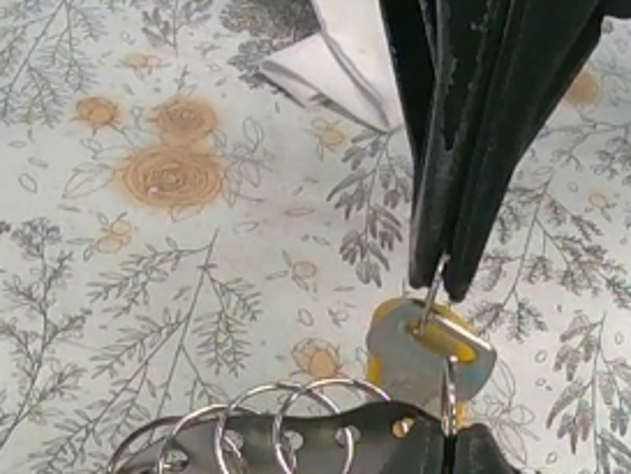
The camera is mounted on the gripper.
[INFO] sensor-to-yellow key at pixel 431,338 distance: 17.1 cm
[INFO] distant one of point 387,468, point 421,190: point 421,190
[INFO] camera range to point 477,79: 15.2 cm
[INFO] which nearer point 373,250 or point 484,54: point 484,54
